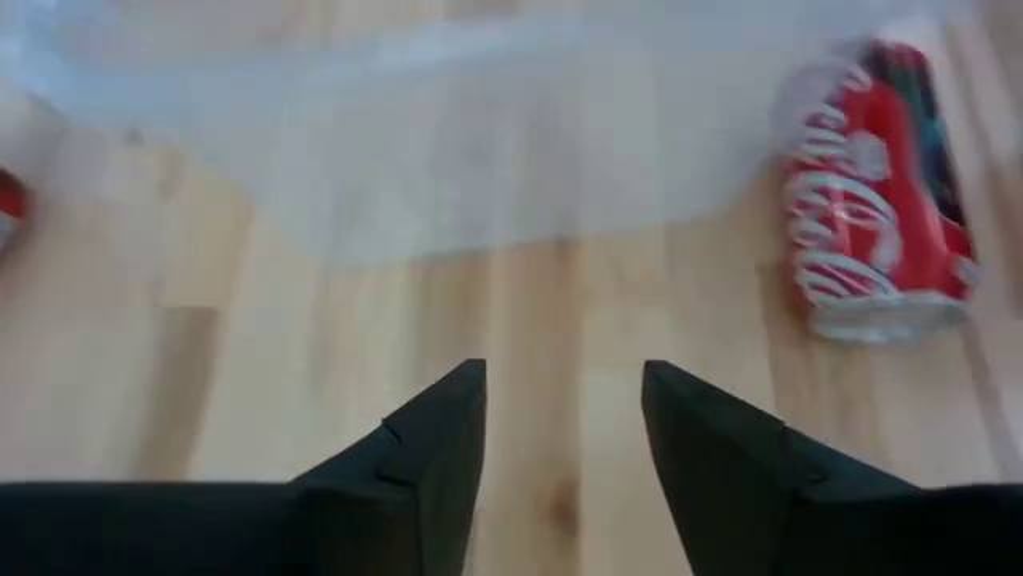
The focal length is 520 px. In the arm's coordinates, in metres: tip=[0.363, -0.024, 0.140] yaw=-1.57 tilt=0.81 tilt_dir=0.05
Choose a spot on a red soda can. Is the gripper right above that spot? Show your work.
Red soda can: at (883, 263)
Where the gripper would land: (556, 471)
Gap right in the picture ≈ 0.129 m
Gap up in the picture ≈ 0.068 m
Picture right, in the arm's axes = (cos(yaw), sin(yaw)) = (cos(-1.57), sin(-1.57)) = (0.001, -1.000)
Picture up, in the arm's axes = (-sin(yaw), cos(yaw)) = (1.000, 0.001)
Move = gap right × picture right + gap up × picture up = 0.129 × (0.001, -1.000) + 0.068 × (1.000, 0.001) = (0.068, -0.129) m
Goal = tip + move = (0.363, -0.024) + (0.068, -0.129) = (0.431, -0.153) m
Length of the move = √(0.068² + (-0.129)²) = 0.146 m
Lined up (within 0.02 m)? 0.146 ≥ 0.02, so no
